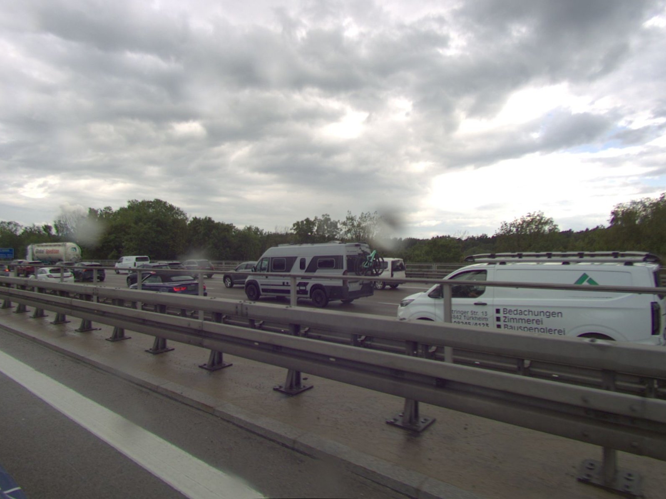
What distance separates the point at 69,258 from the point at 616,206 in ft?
207

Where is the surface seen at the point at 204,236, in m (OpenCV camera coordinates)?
(-23.45, -2.26, 74.06)

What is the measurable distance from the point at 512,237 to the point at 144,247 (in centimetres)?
6650

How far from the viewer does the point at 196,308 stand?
1672 cm

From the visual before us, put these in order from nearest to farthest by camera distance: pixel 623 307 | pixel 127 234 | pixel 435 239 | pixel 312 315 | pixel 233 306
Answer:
1. pixel 623 307
2. pixel 312 315
3. pixel 233 306
4. pixel 435 239
5. pixel 127 234

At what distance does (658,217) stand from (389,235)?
3565 cm

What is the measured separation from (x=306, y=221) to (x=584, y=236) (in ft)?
131

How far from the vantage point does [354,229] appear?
71611mm

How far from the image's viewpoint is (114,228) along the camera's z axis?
7485 centimetres

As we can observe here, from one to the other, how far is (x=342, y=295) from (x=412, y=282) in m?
11.0

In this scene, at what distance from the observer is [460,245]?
2675 inches

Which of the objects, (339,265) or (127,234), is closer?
(339,265)

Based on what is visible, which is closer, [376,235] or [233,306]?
[233,306]

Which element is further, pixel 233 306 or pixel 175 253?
pixel 175 253

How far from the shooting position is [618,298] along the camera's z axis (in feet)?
23.7

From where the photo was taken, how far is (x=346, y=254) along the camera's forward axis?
15.8 meters

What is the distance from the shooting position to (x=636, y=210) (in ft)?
127

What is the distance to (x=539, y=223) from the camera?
76.4 m

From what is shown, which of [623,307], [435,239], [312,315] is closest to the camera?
[623,307]

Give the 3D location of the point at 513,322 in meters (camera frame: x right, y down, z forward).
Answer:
(3.41, 1.34, 8.12)

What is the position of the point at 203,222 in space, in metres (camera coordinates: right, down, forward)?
(-23.12, -4.70, 72.91)

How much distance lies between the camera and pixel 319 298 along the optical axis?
1658 centimetres

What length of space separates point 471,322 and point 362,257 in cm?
804
